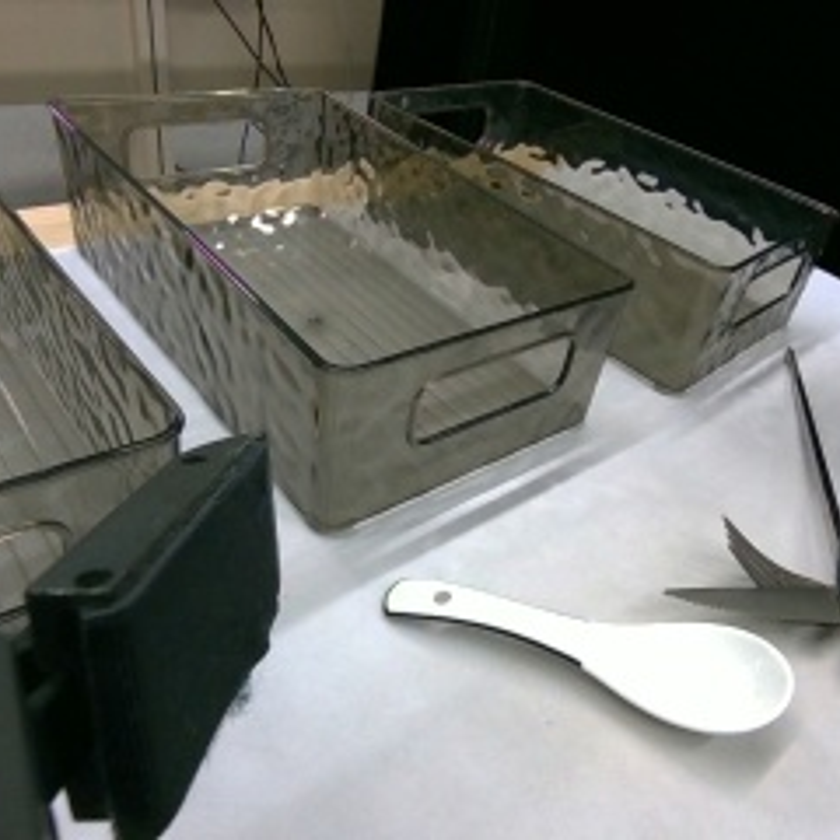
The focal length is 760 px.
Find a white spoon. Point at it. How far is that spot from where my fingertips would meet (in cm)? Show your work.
Where the fingertips would meet: at (565, 470), depth ≈ 11.4 cm
White spoon: at (705, 673), depth ≈ 25.4 cm
Ahead = object depth − fingertip depth = 25.4 − 11.4 = 14.0 cm
Right of the fingertips ≈ 5.9 cm
Down from the fingertips ≈ 7.8 cm
Distance = √(ahead² + right² + down²) = √(14.0² + 5.9² + 7.8²) = 17.1 cm
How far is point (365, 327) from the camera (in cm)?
39.8
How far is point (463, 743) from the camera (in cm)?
22.9
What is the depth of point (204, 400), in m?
0.329
